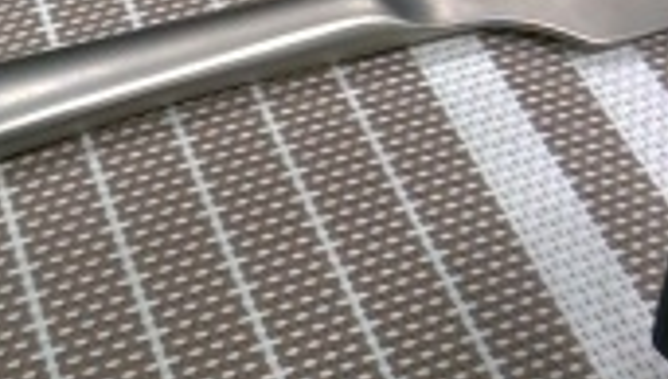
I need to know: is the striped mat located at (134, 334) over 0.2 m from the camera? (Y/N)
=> N
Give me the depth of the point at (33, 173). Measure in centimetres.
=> ~11.0 cm
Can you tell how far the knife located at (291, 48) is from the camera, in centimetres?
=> ~12.2 cm
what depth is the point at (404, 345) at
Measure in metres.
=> ~0.110 m
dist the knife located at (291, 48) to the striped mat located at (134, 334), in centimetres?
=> ~4.6 cm
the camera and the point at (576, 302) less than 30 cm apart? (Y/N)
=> Y
